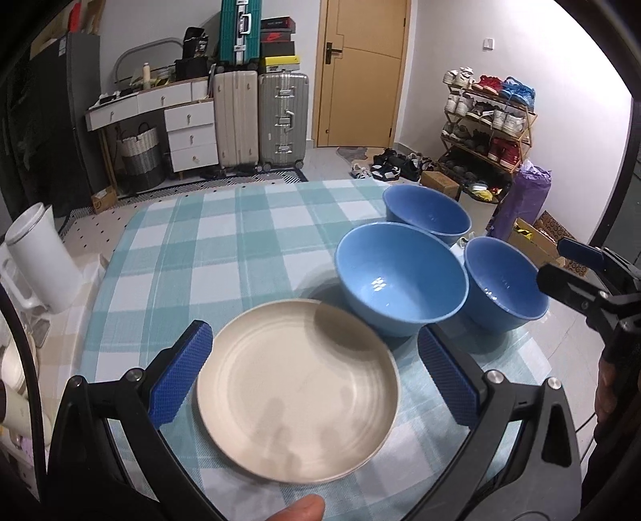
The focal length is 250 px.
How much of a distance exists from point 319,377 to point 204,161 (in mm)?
1947

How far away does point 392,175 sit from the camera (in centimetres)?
202.8

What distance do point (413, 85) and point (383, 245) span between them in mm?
2997

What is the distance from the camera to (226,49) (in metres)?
1.310

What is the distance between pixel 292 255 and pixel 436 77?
2793mm

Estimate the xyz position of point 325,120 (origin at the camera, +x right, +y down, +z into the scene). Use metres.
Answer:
(0.131, -1.444, 2.442)

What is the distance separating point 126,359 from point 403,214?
1.998 ft

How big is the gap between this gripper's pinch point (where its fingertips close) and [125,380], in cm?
9.8

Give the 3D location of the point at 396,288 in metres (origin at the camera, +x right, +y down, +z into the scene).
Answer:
(0.143, 0.064, 0.401)

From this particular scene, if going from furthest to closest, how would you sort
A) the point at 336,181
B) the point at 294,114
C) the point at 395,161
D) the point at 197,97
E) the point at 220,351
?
the point at 395,161 → the point at 294,114 → the point at 197,97 → the point at 336,181 → the point at 220,351

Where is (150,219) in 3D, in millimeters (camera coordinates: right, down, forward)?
(-419, -81, 528)

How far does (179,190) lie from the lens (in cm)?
168.7

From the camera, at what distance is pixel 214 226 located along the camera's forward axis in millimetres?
518

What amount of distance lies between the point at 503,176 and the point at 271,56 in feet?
7.087

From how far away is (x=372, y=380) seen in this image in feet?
0.885

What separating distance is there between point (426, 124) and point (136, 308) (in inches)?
118.86

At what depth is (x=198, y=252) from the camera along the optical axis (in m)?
0.449

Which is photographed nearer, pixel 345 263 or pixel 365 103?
pixel 345 263

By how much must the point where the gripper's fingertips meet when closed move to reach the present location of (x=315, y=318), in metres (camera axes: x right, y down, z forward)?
(0.004, 0.058, 0.198)

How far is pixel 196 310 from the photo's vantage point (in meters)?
0.349

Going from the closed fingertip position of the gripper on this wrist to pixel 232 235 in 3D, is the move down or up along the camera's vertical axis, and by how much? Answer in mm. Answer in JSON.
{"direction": "up", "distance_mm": 68}

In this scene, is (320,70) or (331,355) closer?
(331,355)

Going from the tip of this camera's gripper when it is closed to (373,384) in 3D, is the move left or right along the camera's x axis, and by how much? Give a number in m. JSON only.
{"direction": "right", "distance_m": 0.076}

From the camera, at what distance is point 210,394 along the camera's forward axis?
23.0 cm

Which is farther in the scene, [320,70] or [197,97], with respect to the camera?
[320,70]

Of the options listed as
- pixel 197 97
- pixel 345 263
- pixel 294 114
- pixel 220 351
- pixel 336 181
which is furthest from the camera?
pixel 294 114

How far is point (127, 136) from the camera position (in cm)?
148.3
